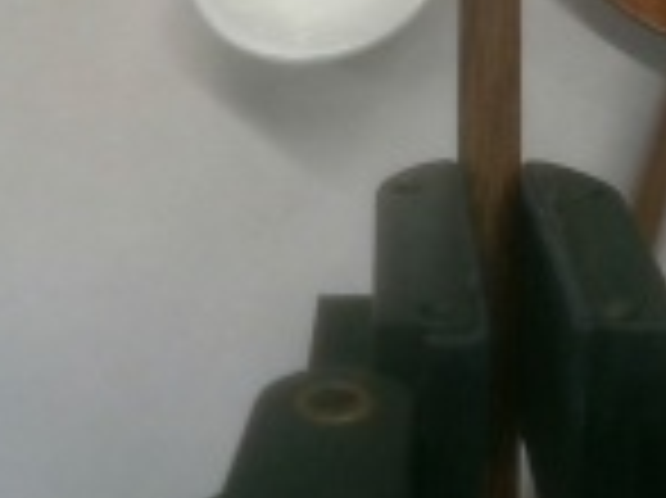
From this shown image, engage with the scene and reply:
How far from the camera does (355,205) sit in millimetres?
170

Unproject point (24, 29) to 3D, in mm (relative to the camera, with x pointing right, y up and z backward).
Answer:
(-57, 41, -184)

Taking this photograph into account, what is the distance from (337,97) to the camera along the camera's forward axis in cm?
17.4

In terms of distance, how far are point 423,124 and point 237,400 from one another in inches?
2.23

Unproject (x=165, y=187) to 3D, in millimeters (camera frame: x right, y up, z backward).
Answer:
(-29, 11, -176)

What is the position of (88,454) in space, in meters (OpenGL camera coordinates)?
(-0.040, -0.034, -0.170)

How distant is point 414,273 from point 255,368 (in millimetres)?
97

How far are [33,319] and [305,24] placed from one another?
7.0cm

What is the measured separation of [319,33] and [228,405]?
0.063 meters

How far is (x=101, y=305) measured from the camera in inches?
6.85

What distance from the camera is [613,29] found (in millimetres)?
168

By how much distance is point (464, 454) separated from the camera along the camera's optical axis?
2.66 inches

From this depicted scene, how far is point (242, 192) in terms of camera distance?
17.3 centimetres

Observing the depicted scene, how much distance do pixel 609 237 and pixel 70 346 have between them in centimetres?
11.7

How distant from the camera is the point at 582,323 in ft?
0.222

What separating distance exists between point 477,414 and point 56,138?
0.430 feet

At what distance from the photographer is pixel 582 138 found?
0.166 metres

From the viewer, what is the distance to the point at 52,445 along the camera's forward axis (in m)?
0.171
